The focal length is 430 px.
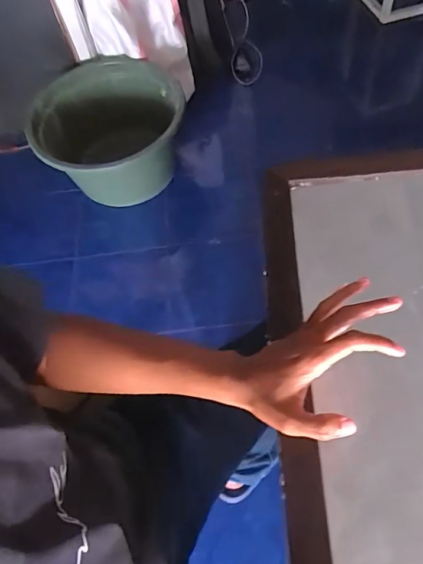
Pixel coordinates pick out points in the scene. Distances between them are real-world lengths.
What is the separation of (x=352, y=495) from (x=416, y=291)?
0.223 metres

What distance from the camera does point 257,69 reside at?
6.505ft

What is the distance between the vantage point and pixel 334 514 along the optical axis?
37.3 centimetres

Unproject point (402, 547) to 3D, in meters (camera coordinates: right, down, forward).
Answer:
(0.162, 0.225, 0.361)

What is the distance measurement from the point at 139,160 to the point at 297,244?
840 mm

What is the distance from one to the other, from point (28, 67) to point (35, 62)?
0.122ft

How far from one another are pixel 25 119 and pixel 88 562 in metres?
1.643

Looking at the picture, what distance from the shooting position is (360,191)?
21.71 inches

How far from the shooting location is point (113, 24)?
1.423m

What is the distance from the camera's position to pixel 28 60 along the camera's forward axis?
1.543 metres

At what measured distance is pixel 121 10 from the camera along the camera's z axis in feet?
4.654

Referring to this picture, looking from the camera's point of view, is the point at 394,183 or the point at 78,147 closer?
the point at 394,183

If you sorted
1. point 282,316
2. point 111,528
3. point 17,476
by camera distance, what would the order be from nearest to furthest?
point 17,476 → point 111,528 → point 282,316

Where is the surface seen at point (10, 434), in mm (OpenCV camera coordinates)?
(-117, 90, 265)

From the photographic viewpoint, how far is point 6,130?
169.1 cm

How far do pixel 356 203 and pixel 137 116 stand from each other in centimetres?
118.9

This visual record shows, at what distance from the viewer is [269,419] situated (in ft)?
1.264

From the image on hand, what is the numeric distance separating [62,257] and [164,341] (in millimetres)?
1111

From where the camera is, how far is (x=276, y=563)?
0.966 metres

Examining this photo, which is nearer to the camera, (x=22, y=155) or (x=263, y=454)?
(x=263, y=454)

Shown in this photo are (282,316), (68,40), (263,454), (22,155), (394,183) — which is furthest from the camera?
(22,155)

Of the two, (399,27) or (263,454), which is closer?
(263,454)

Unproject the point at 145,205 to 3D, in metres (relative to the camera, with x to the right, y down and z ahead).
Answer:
(-0.228, -0.265, 1.525)
